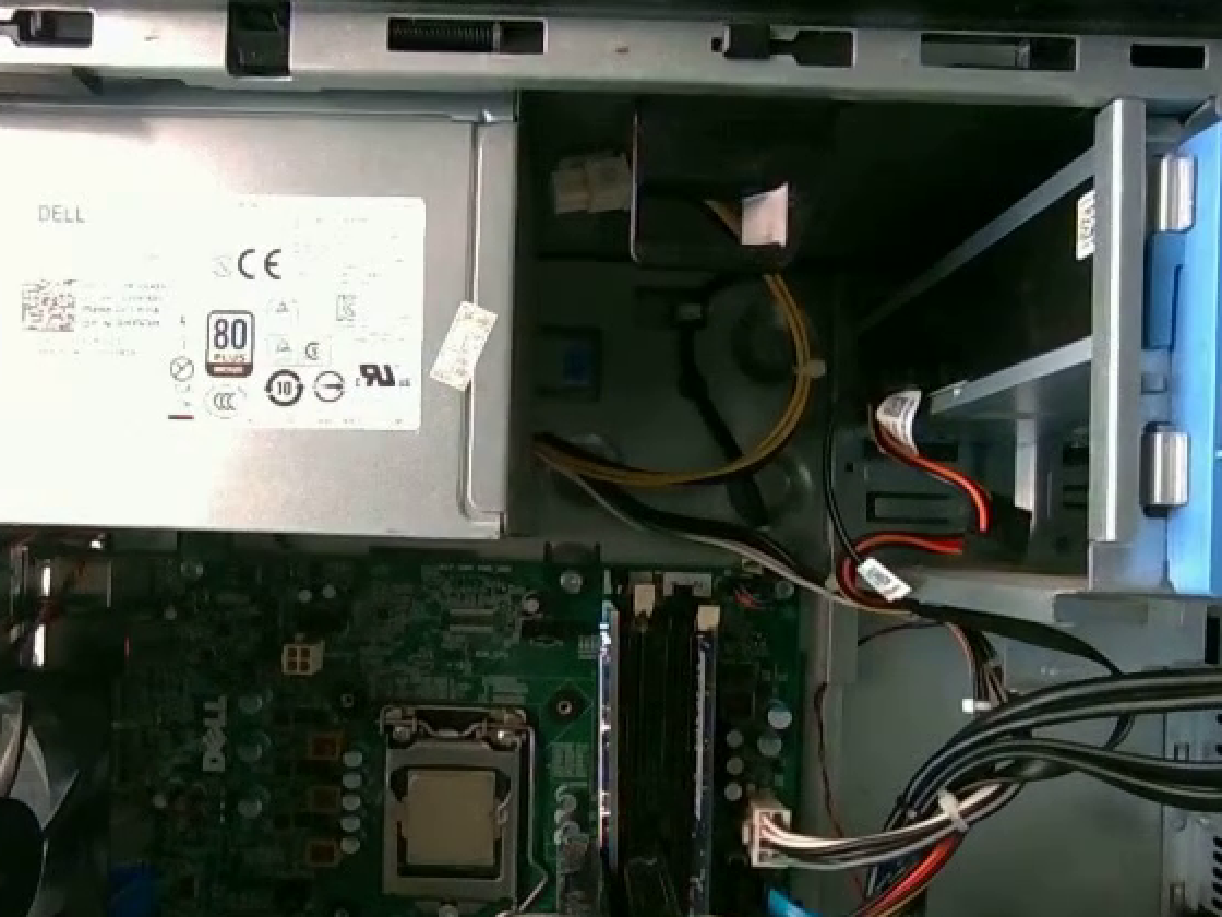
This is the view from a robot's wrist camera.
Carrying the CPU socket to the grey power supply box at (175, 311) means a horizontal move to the left in the frame.
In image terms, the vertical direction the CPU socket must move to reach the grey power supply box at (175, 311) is up.
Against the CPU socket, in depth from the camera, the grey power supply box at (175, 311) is closer.
